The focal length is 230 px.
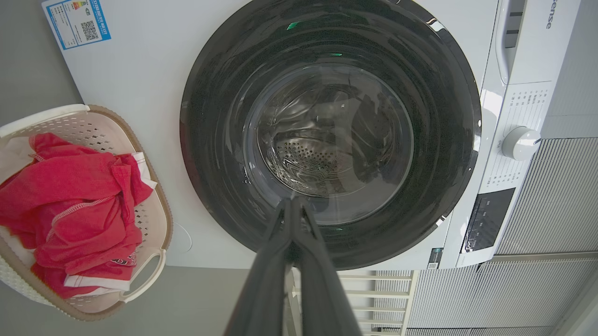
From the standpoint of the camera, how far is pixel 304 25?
28.0cm

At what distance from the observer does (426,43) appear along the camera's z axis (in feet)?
0.919

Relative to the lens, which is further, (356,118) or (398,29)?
(356,118)

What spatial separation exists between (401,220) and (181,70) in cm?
42.7

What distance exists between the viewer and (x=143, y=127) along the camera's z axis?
39.2cm

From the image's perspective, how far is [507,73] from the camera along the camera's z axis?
0.972 ft

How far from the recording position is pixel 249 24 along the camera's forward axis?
0.278m

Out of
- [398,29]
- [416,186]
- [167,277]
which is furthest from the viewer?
[167,277]

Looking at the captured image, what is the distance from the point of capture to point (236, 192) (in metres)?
0.399

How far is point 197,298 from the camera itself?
709 millimetres

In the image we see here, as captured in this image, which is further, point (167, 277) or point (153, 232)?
point (167, 277)

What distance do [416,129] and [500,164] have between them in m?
0.156

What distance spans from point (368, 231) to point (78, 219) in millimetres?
422

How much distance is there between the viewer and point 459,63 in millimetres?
288

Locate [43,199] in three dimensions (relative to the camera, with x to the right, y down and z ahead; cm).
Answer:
(-30.1, 4.4, 25.5)

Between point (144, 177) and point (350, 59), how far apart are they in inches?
14.86

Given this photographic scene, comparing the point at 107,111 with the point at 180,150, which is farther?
the point at 180,150

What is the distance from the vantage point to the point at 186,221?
480 mm

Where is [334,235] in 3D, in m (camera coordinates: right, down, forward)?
(0.066, 0.135, 0.421)

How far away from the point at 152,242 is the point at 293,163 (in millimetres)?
299

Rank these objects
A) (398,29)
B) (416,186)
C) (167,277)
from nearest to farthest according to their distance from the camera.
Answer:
(398,29) < (416,186) < (167,277)

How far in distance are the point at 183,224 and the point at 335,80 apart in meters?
0.417

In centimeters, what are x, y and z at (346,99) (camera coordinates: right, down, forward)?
(7.7, -10.0, 36.3)
